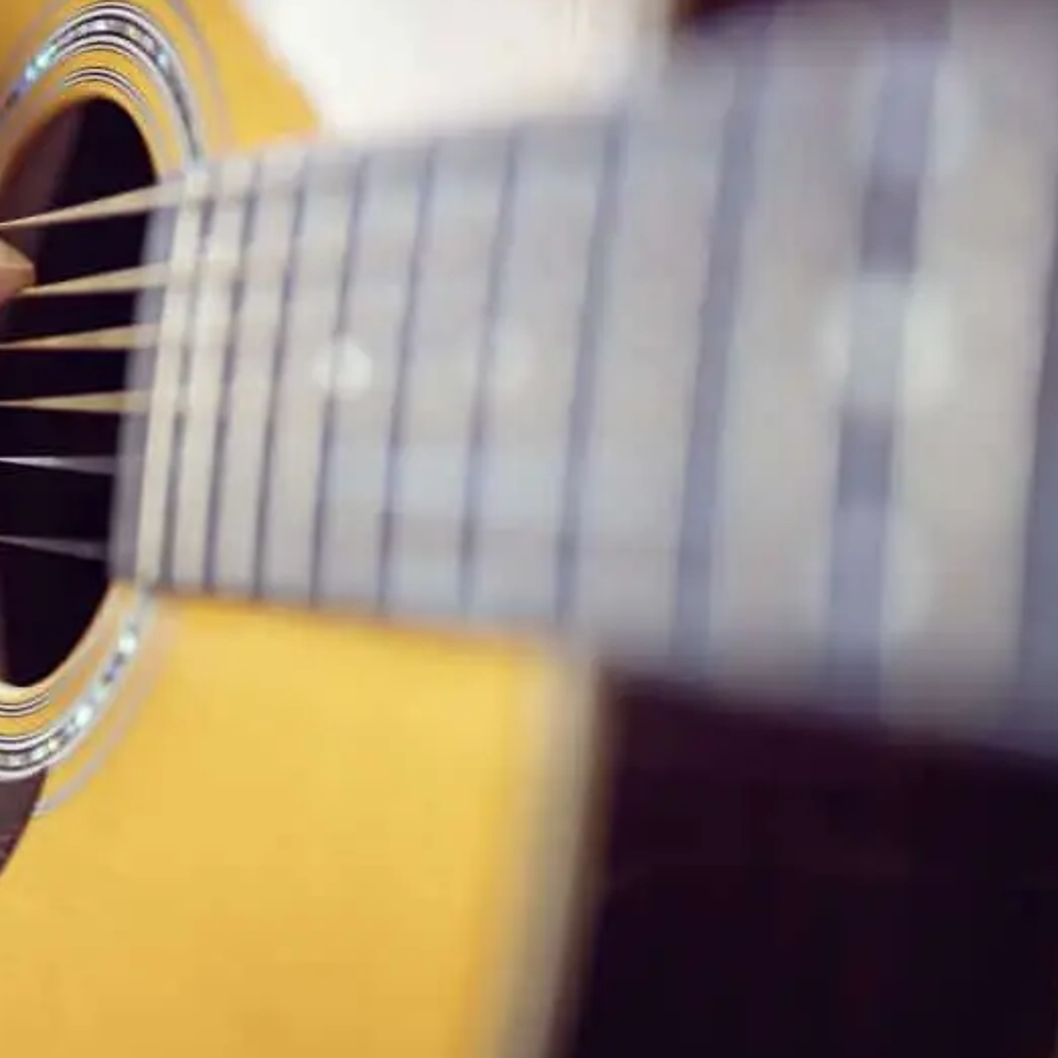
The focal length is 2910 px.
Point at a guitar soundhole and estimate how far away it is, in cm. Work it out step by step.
Pixel: (45, 440)
Edges: (9, 682), (88, 104)
Span in pixels = sqrt((88 - 9)^2 + (682 - 104)^2) = 583 px
Real span: about 9.6 cm
Depth = focal length * real span / span in pixels = 2910 * 9.6 / 583 = 47.9 cm
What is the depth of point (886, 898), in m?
0.337
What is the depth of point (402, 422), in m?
0.371
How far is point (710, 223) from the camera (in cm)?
33.3
